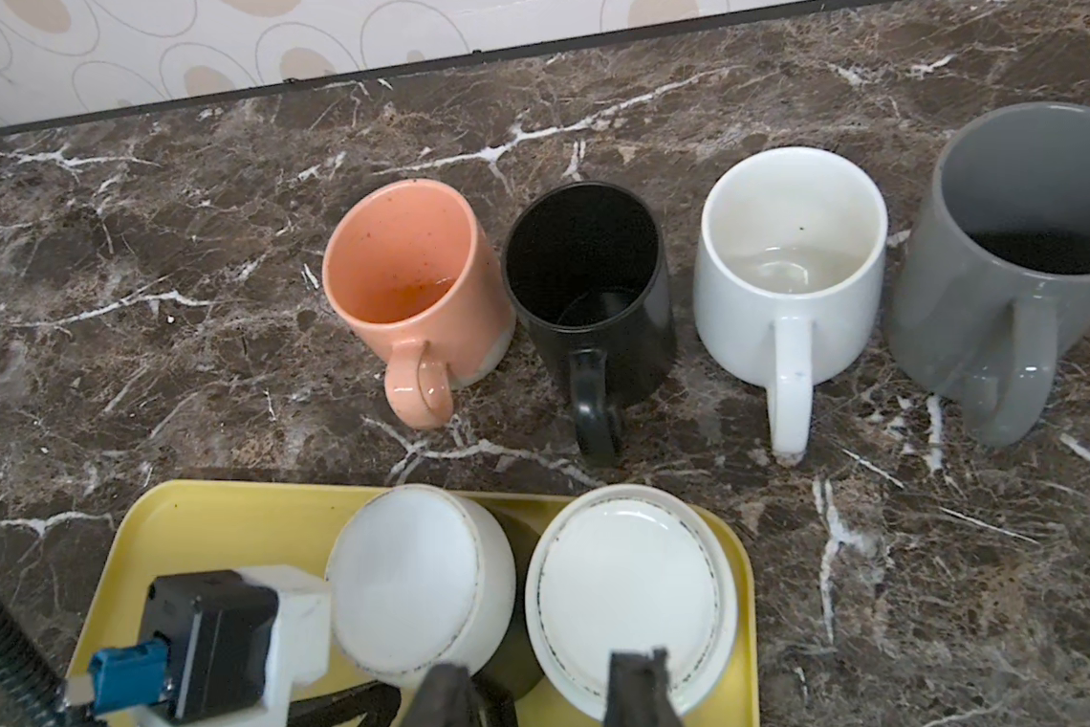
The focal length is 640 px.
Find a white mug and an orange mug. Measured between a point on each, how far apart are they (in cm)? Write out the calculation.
White mug: at (796, 217), depth ≈ 34.4 cm
Orange mug: at (414, 285), depth ≈ 40.8 cm
Offset across the image ≈ 21.9 cm
Depth offset = 40.8 − 34.4 = 6.4 cm
Distance = √(offset across the image² + depth offset²) = √(21.9² + 6.4²) = 22.8 cm
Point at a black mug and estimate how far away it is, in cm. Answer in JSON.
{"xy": [585, 245], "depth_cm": 35.8}
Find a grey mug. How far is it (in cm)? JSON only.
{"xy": [1057, 197], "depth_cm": 27.8}
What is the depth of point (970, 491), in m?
0.31
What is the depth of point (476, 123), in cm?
50.6
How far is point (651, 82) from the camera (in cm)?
47.9
